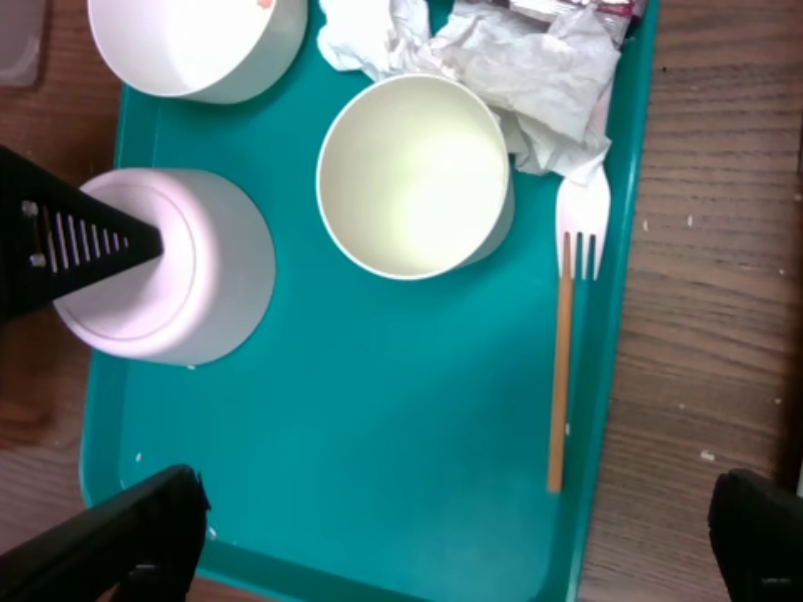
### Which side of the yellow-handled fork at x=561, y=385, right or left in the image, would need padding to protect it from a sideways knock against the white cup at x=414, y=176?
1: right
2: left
2

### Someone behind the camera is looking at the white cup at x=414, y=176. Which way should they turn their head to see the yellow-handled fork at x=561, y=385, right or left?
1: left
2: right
2

